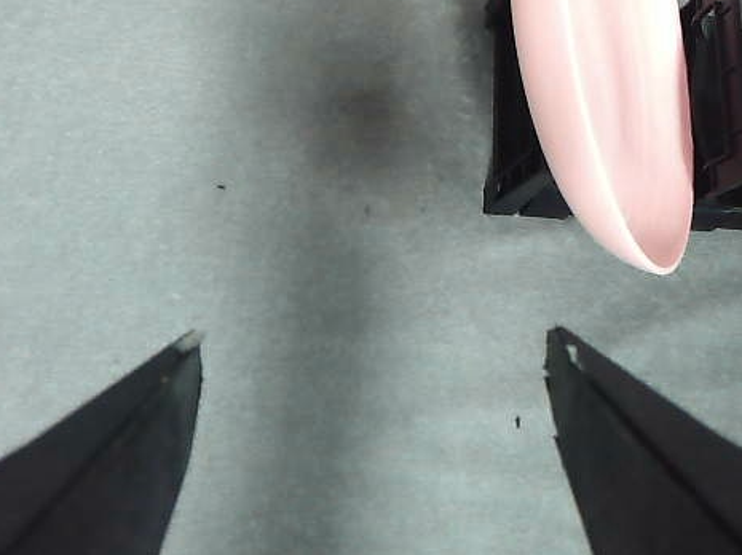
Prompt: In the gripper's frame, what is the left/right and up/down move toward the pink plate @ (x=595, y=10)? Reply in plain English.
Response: Go 10.9 centimetres right and 2.3 centimetres up.

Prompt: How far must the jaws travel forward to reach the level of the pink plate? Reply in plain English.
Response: The pink plate is 26.4 centimetres ahead.

